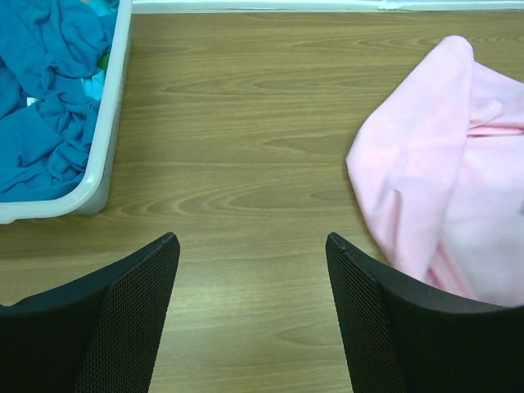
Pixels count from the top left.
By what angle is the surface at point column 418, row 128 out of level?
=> 6°
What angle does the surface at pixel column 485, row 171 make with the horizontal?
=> 19°
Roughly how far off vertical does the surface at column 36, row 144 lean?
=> 79°
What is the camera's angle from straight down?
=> 23°
